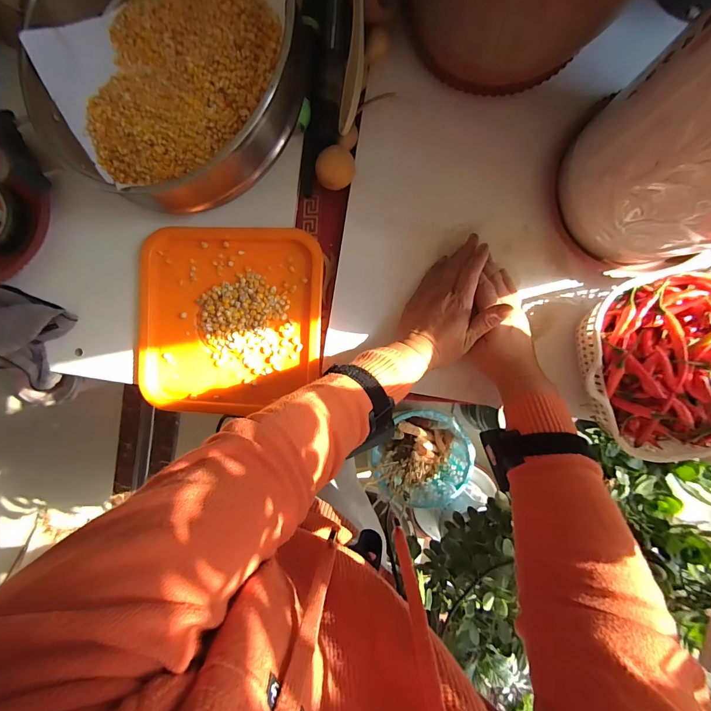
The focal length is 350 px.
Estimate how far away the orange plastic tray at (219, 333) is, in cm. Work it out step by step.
Endpoints: (231, 227), (231, 416)
Actual size ≈ 24.9 cm
Size in the image = 416 - 227 = 189 px
Depth = focal length · actual size / size in the image = 350 · 24.9 / 189 = 46.1 cm
